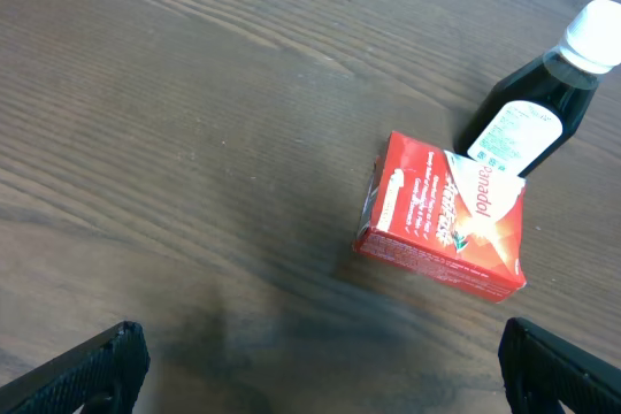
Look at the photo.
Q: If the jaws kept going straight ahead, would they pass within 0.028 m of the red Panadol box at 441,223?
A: No.
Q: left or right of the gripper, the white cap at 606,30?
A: Right.
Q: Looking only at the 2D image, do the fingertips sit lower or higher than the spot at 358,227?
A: Lower.
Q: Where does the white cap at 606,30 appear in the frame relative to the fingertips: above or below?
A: Above.
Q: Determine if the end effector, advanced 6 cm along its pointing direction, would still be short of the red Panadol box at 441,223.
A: Yes.
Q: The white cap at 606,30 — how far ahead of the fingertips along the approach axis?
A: 12.2 cm.
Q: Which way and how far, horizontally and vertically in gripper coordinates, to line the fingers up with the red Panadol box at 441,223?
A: 6.7 cm to the right and 2.1 cm down.
